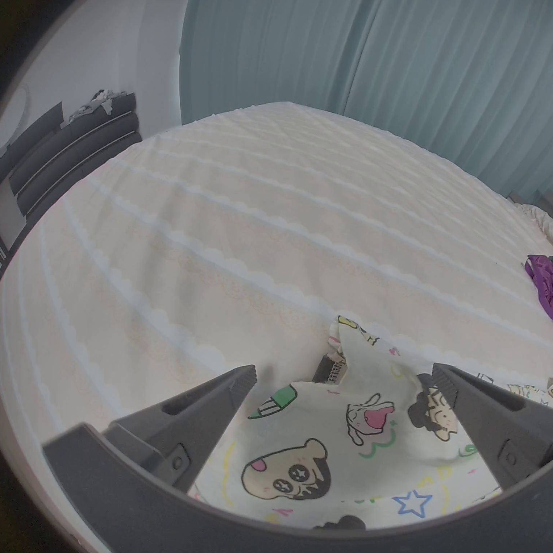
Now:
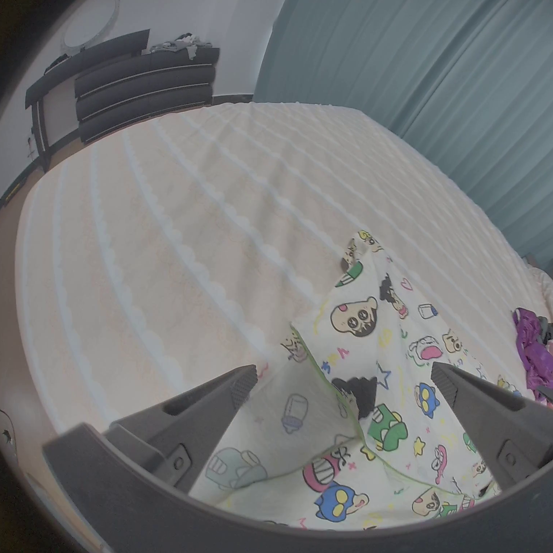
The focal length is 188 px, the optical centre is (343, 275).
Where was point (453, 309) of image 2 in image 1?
[458, 296]
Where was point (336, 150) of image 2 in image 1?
[254, 145]
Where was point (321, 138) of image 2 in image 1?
[236, 139]
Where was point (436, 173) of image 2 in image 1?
[388, 136]
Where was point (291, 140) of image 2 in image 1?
[197, 154]
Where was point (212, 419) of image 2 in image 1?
on the gripper
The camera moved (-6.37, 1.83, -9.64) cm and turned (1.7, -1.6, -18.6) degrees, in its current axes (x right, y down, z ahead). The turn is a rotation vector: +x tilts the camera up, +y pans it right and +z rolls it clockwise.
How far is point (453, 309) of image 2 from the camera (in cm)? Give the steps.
Match in image 1: (458, 296)
Lens distortion: too large to triangulate
Depth: about 30.8 cm
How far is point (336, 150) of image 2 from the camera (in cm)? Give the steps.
Match in image 1: (254, 145)
Lens distortion: too large to triangulate
Depth: about 43.3 cm
